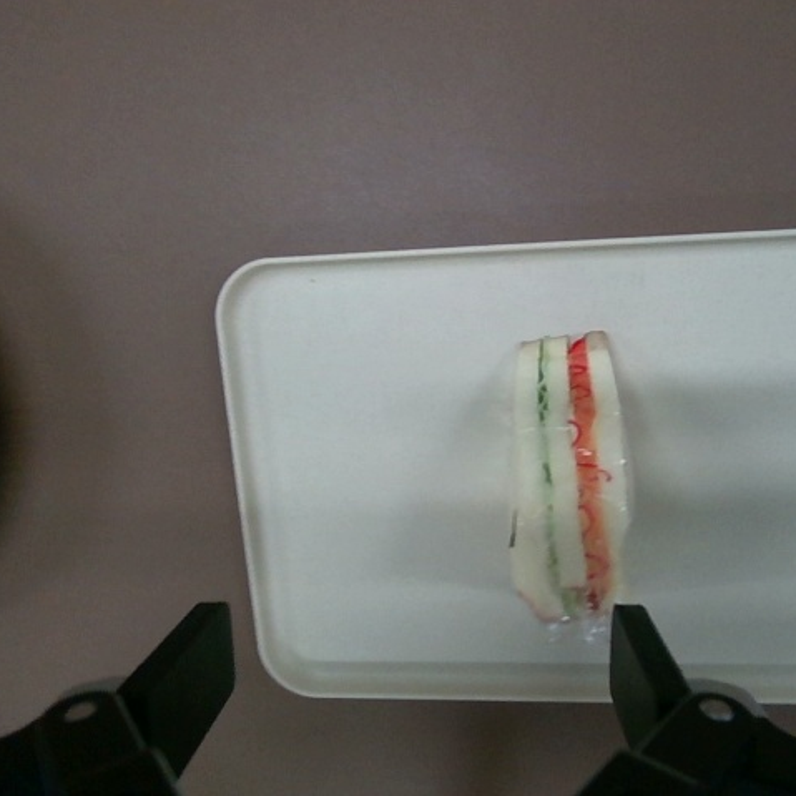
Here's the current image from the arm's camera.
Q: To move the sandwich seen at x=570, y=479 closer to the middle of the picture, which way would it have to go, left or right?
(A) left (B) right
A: A
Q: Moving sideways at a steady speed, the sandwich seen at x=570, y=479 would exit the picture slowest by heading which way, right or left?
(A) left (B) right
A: A
